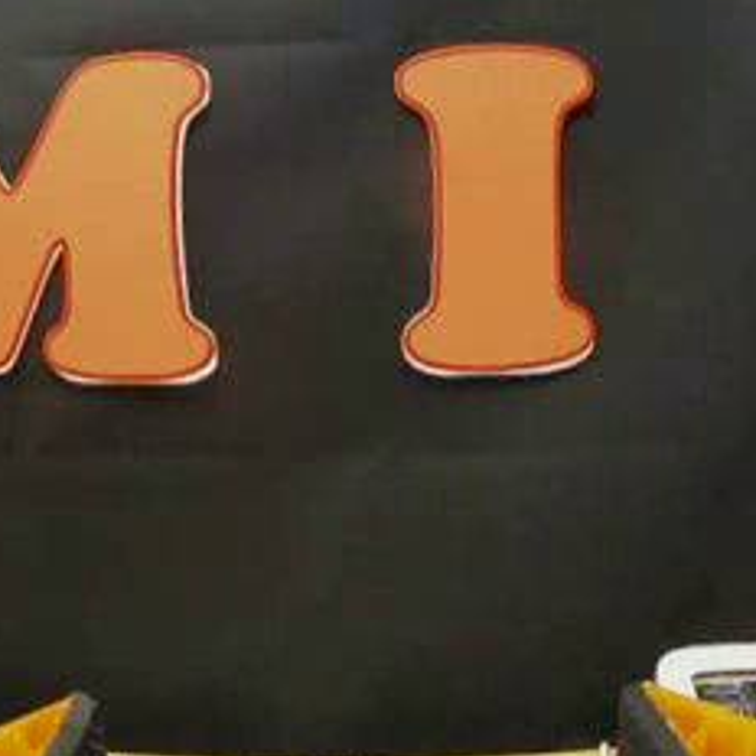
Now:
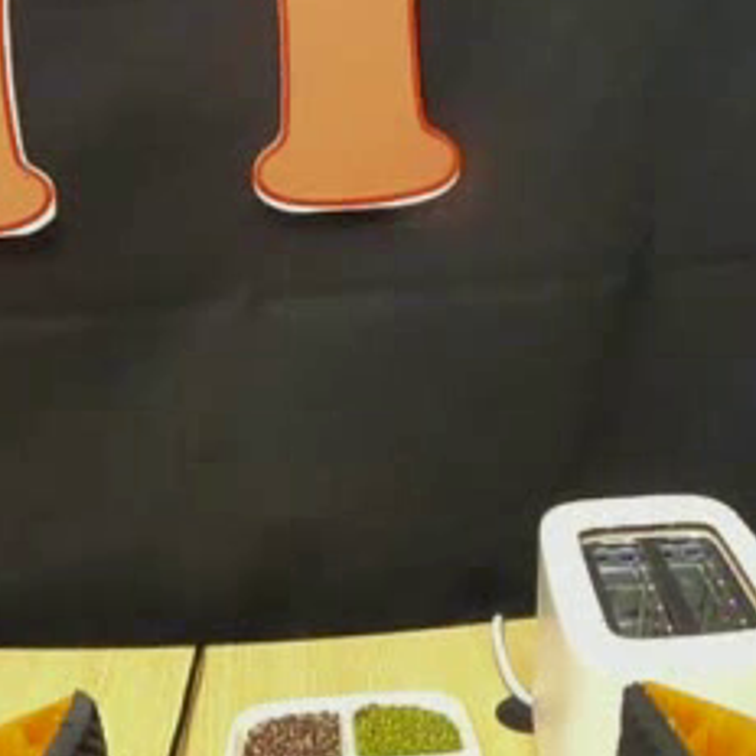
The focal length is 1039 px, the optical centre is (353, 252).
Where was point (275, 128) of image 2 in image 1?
[425, 297]
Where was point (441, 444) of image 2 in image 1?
[565, 589]
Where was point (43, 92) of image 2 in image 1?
[210, 253]
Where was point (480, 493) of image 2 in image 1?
[599, 634]
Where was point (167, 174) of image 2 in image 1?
[322, 333]
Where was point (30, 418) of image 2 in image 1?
[180, 547]
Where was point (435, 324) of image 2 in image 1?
[564, 477]
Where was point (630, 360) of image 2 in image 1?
[741, 513]
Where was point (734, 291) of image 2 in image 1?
out of view
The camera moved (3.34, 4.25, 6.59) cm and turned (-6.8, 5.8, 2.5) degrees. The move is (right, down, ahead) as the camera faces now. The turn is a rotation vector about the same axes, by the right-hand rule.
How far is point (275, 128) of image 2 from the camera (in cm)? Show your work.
In image 1: (425, 297)
Lens distortion: too large to triangulate
Depth by eye ≈ 77.7 cm
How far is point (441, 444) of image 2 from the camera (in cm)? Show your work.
In image 1: (565, 589)
Lens distortion: too large to triangulate
Depth by eye ≈ 81.2 cm
